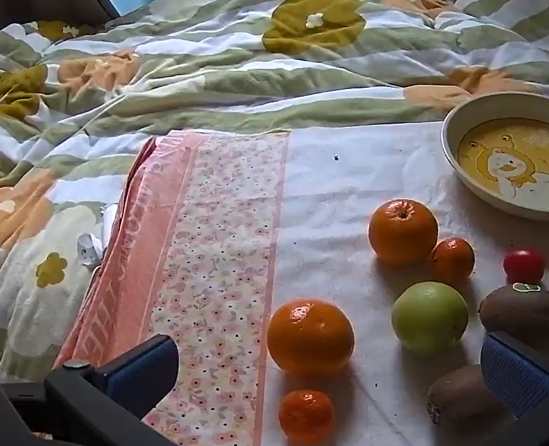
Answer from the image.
Give me the depth of the spot at (468,73). No need to be exact.
Answer:
0.89 m
depth from camera for the spot at (326,167)
No need to be exact.
Answer:
0.50 m
Along the viewing direction, how far away is the spot at (153,129)? No need to be exact.
Answer:
0.98 m
What's the length of the vector from the spot at (468,73) to the spot at (271,303)? No need to be exact.
Answer:
0.74 m
